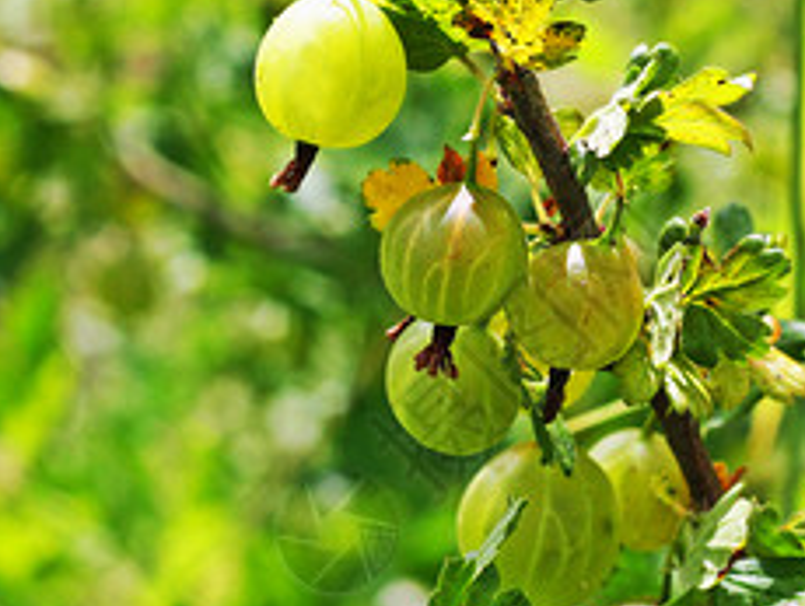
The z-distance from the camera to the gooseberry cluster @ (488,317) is 254 millimeters.
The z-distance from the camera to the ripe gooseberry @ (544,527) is 269 millimeters.
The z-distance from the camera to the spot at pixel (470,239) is 248 millimeters.
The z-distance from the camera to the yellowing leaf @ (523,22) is 247 millimeters.
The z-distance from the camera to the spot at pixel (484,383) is 264 millimeters.
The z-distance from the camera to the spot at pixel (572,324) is 250 millimeters.
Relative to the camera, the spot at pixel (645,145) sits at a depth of 257 millimeters.
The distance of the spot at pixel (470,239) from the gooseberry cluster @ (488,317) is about 10 millimeters.
